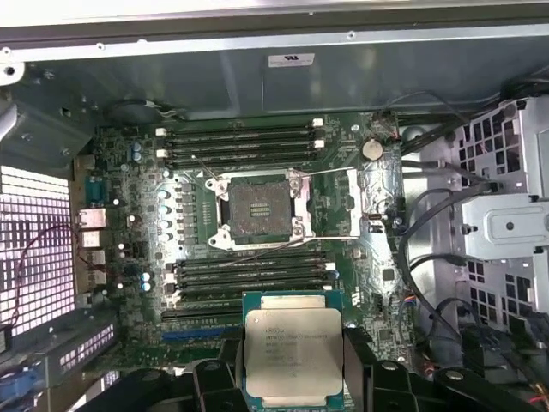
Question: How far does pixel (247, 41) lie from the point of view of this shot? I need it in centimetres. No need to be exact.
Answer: 19 centimetres

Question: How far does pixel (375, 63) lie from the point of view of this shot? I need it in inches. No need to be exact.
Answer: 9 inches

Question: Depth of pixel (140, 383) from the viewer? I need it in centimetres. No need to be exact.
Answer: 10 centimetres

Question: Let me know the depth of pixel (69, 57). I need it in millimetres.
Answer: 183 millimetres

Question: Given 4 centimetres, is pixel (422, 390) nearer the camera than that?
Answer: no

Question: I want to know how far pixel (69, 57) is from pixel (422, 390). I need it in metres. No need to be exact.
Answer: 0.22 metres

